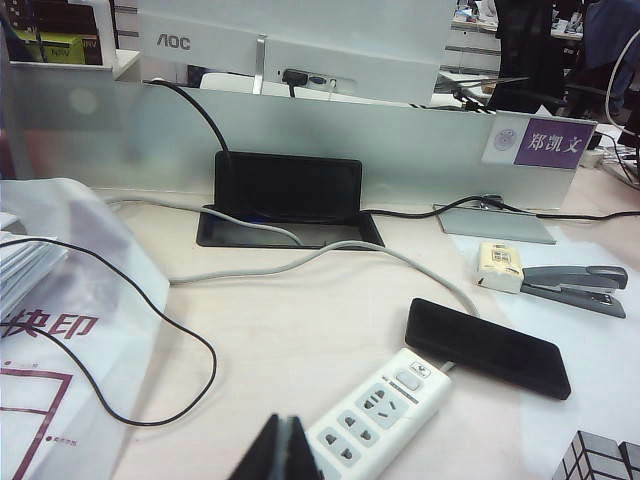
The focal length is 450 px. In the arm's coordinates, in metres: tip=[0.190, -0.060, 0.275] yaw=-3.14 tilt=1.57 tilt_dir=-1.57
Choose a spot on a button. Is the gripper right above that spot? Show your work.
Button: at (407, 379)
Spot straight below the gripper: below the picture
Gap right in the picture ≈ 0.097 m
Gap up in the picture ≈ 0.234 m
Picture right, in the arm's axes = (cos(yaw), sin(yaw)) = (cos(-3.14), sin(-3.14)) = (-1.000, -0.002)
Picture up, in the arm's axes = (-sin(yaw), cos(yaw)) = (0.002, -1.000)
Move = gap right * picture right + gap up * picture up = 0.097 * (-1.000, -0.002) + 0.234 * (0.002, -1.000) = (-0.097, -0.234) m
New position = tip + move = (0.190, -0.060) + (-0.097, -0.234) = (0.093, -0.294) m
Length of the move = sqrt((-0.097)^2 + (-0.234)^2) = 0.253 m
Lined up (within 0.02 m)? 0.253 >= 0.02, so no
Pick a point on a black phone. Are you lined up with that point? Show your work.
Black phone: at (521, 359)
Spot straight below the gripper: below the picture
Gap right in the picture ≈ 0.229 m
Gap up in the picture ≈ 0.296 m
Picture right, in the arm's axes = (cos(yaw), sin(yaw)) = (cos(-3.14), sin(-3.14)) = (-1.000, -0.002)
Picture up, in the arm's axes = (-sin(yaw), cos(yaw)) = (0.002, -1.000)
Move = gap right * picture right + gap up * picture up = 0.229 * (-1.000, -0.002) + 0.296 * (0.002, -1.000) = (-0.228, -0.296) m
New position = tip + move = (0.190, -0.060) + (-0.228, -0.296) = (-0.038, -0.356) m
Length of the move = sqrt((-0.228)^2 + (-0.296)^2) = 0.374 m
Lined up (within 0.02 m)? 0.374 >= 0.02, so no
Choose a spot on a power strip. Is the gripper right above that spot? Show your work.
Power strip: at (365, 430)
Spot straight below the gripper: below the picture
Gap right in the picture ≈ 0.056 m
Gap up in the picture ≈ 0.178 m
Picture right, in the arm's axes = (cos(yaw), sin(yaw)) = (cos(-3.14), sin(-3.14)) = (-1.000, -0.002)
Picture up, in the arm's axes = (-sin(yaw), cos(yaw)) = (0.002, -1.000)
Move = gap right * picture right + gap up * picture up = 0.056 * (-1.000, -0.002) + 0.178 * (0.002, -1.000) = (-0.056, -0.178) m
New position = tip + move = (0.190, -0.060) + (-0.056, -0.178) = (0.134, -0.238) m
Length of the move = sqrt((-0.056)^2 + (-0.178)^2) = 0.187 m
Lined up (within 0.02 m)? 0.187 >= 0.02, so no
